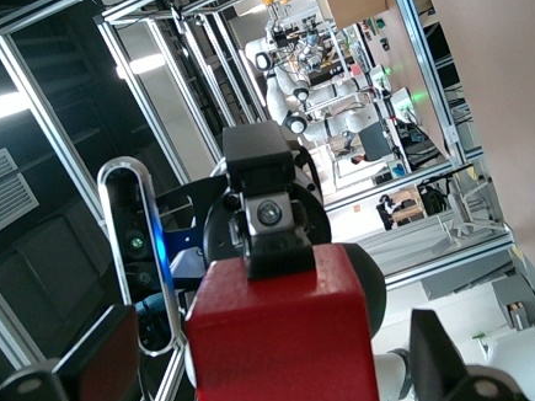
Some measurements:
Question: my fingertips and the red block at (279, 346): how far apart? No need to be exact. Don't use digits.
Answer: Three centimetres.

